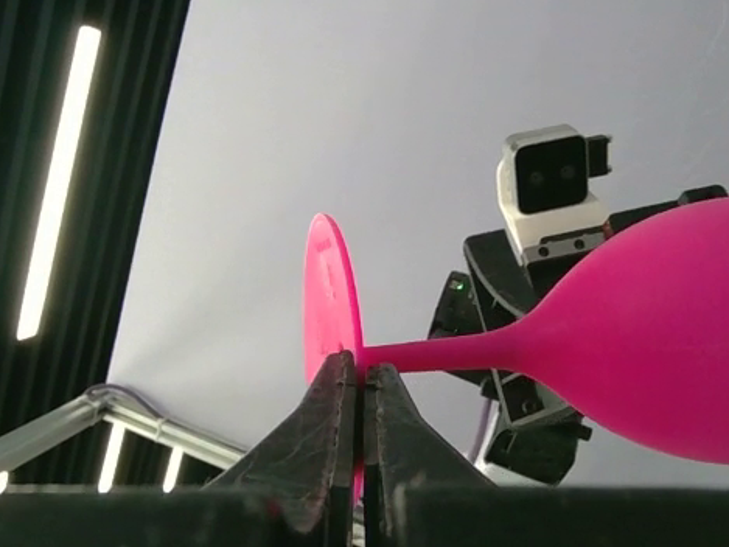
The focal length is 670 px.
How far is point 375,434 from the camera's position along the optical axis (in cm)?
9.5

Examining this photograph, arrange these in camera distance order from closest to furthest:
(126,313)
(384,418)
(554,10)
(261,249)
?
1. (384,418)
2. (554,10)
3. (261,249)
4. (126,313)

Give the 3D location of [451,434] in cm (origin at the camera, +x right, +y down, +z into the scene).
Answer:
(11.1, 20.6, 85.3)

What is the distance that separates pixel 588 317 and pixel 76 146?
2.496 metres

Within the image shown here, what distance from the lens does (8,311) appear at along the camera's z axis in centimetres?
240.3

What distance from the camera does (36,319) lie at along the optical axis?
2549mm

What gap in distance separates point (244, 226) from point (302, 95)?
0.188 m

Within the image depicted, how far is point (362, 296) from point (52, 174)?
180.4 cm

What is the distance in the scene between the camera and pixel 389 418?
0.331 ft

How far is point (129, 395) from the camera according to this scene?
3.249 feet

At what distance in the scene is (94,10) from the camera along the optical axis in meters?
2.173

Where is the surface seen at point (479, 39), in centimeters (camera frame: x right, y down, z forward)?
(13.7, -27.9, 80.4)

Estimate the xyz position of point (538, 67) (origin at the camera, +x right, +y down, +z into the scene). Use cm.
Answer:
(20.6, -24.3, 79.5)

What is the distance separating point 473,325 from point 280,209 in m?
0.520

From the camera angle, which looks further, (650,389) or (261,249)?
(261,249)

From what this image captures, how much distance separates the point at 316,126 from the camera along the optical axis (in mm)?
865

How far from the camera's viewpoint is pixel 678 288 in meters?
0.135

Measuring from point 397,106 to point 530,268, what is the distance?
52.6cm

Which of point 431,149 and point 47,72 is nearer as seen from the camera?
point 431,149

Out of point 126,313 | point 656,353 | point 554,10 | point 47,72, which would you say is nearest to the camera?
point 656,353

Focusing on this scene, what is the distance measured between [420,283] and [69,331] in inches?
90.46

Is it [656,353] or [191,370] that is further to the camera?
[191,370]

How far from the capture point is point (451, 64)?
81.6 cm
